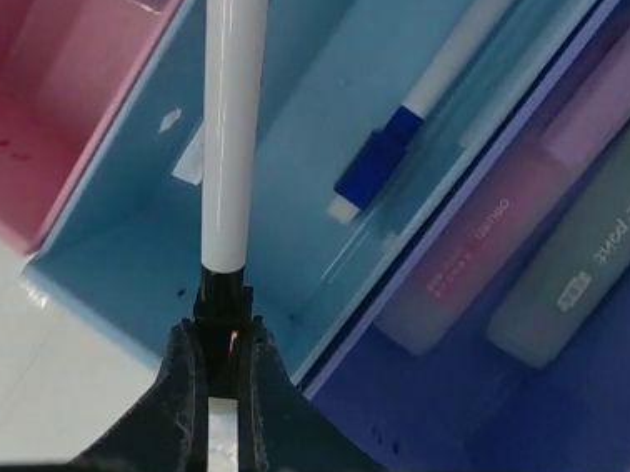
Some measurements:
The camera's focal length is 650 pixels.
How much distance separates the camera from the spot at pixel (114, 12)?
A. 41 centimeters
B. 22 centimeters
B.

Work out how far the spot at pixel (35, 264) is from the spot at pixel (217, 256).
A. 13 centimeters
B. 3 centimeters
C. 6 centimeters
C.

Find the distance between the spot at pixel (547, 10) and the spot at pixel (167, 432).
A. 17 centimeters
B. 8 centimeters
A.

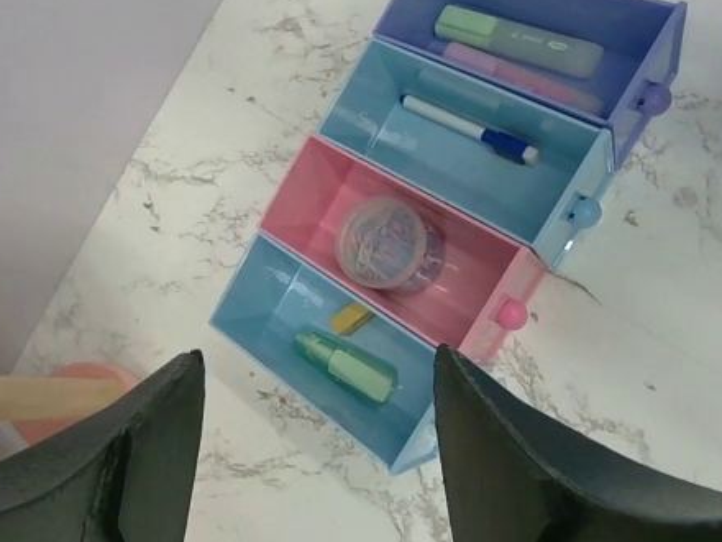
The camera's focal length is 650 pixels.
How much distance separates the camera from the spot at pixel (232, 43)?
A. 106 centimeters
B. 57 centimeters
B.

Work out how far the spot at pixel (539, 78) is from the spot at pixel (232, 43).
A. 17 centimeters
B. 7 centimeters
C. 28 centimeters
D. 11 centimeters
C.

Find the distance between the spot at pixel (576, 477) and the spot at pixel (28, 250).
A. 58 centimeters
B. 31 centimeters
A.

